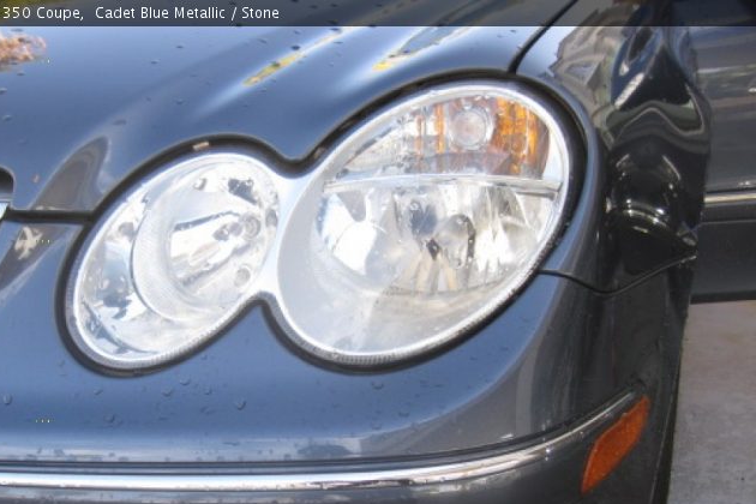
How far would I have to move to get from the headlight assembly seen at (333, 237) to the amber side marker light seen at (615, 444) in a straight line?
They're about 30 centimetres apart.
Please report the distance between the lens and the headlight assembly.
Roughly 149 centimetres.
